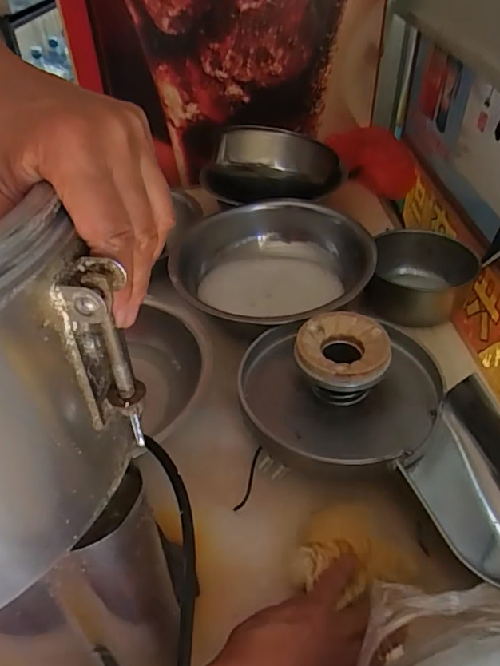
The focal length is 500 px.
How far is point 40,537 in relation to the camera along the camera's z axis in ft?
0.752

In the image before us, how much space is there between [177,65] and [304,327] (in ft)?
2.504

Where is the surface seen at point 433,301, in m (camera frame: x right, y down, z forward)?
(0.274, -0.047, 0.744)

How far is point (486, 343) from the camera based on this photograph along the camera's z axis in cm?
81.1

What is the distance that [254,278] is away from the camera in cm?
86.7

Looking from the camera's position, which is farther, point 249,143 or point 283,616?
point 249,143

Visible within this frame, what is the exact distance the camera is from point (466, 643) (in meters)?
0.348

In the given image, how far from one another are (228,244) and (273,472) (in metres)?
0.450

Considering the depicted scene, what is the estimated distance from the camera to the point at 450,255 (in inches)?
33.56

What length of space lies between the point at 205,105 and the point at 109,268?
3.358 feet

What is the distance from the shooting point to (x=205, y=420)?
63.3 cm

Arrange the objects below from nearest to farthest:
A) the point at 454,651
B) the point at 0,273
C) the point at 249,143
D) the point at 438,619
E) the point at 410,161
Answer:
the point at 0,273, the point at 454,651, the point at 438,619, the point at 249,143, the point at 410,161

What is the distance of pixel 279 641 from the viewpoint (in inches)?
15.07

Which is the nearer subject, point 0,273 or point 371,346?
point 0,273

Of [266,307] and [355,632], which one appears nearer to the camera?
[355,632]

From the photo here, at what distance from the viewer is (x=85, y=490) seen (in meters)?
0.240

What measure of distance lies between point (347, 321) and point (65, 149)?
447 mm

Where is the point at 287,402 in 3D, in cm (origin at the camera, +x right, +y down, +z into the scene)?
(4.7, 8.8, 62.9)

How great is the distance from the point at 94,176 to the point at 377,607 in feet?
1.247

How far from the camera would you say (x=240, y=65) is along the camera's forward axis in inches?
41.39

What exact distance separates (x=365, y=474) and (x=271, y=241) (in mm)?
484

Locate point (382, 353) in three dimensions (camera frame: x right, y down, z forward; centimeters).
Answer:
(14.7, 2.3, 54.9)

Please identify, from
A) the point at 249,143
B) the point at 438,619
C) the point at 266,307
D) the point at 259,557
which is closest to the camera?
the point at 438,619
